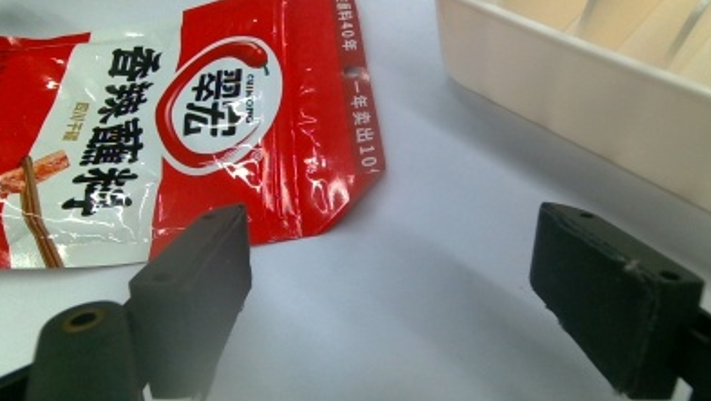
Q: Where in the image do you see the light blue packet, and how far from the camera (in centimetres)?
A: There isn't a light blue packet in this view.
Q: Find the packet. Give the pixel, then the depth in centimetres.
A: 199,112, 18.3 centimeters
